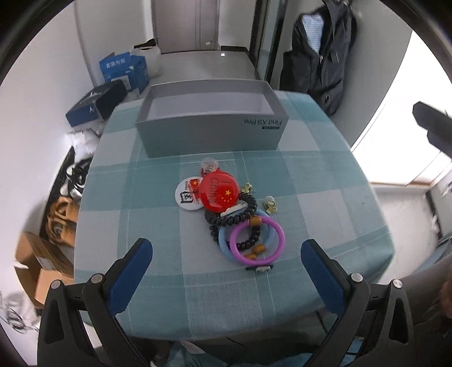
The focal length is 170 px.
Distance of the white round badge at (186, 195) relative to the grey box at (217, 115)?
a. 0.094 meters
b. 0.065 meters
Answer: a.
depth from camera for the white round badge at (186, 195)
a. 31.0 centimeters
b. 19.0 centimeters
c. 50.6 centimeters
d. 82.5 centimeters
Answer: b.
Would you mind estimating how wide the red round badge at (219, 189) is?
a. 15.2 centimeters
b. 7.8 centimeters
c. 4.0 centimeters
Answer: c.
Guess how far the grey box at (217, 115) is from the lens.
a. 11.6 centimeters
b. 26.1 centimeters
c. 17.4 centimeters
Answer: c.
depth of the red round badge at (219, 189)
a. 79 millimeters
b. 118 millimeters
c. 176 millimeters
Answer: c.
